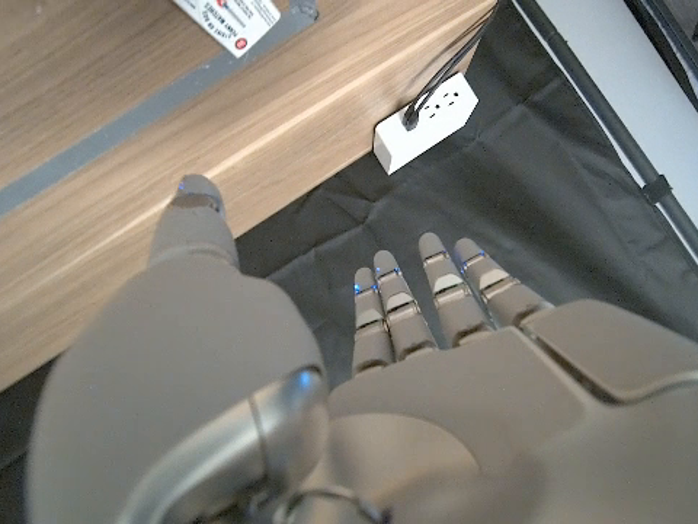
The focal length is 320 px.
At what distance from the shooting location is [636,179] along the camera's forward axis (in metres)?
0.43

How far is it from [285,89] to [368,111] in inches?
5.29

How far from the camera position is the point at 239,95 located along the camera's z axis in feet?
0.86

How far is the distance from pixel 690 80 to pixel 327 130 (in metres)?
1.32

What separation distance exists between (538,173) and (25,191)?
54.0cm

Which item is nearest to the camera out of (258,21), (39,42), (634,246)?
(39,42)

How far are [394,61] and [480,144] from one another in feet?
0.67

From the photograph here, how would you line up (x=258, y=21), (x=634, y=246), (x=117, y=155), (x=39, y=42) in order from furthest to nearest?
(x=634, y=246) > (x=117, y=155) > (x=258, y=21) > (x=39, y=42)

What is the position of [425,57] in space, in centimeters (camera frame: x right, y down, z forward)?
(8.6, -20.8, 35.8)

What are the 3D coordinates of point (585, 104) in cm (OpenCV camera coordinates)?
(34.0, -20.8, 44.3)

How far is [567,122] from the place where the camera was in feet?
1.48

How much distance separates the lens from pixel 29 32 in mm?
162

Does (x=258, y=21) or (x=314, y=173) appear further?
(x=314, y=173)

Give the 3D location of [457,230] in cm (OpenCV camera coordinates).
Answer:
(15.7, -4.1, 45.5)

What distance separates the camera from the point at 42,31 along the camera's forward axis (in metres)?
0.16

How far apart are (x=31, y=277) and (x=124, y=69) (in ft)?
0.73

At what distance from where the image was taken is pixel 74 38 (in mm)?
173

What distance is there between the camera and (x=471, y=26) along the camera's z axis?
35.9cm

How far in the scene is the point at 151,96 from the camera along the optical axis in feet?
0.73

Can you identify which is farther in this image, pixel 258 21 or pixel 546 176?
pixel 546 176

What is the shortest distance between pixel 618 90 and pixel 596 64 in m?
0.10

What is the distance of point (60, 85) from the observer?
0.19 meters

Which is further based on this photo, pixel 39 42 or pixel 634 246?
pixel 634 246
